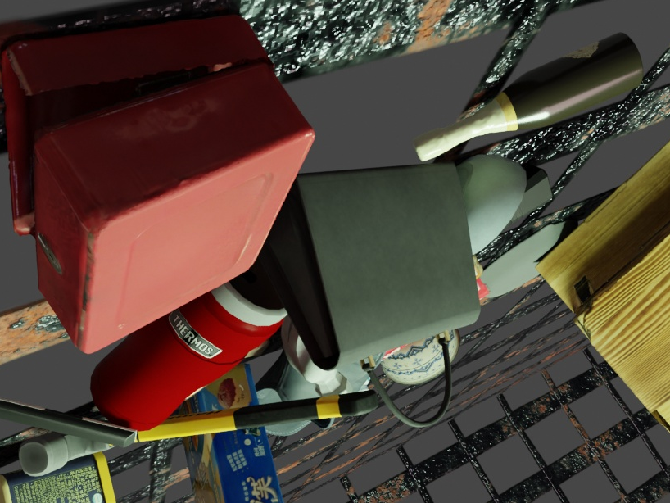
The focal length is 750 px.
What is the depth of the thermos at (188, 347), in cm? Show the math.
Edge pixels: (100, 413), (271, 283)
Physical size parallel to the image plane ~ 17.6 cm
Size in the image = sqrt((271 - 100)**2 + (413 - 283)**2) = 215 px
Depth = focal length * physical size / size in the image = 750 * 17.6 / 215 = 61.4 cm
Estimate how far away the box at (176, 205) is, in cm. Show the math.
Edge pixels: (104, 30), (102, 348)
Physical size parallel to the image plane ~ 16.7 cm
Size in the image = sqrt((104 - 102)**2 + (348 - 30)**2) = 318 px
Depth = focal length * physical size / size in the image = 750 * 16.7 / 318 = 39.4 cm
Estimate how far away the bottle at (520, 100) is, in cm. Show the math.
Edge pixels: (416, 153), (641, 56)
Physical size parallel to the image plane ~ 19.5 cm
Size in the image = sqrt((641 - 416)**2 + (153 - 56)**2) = 245 px
Depth = focal length * physical size / size in the image = 750 * 19.5 / 245 = 59.7 cm
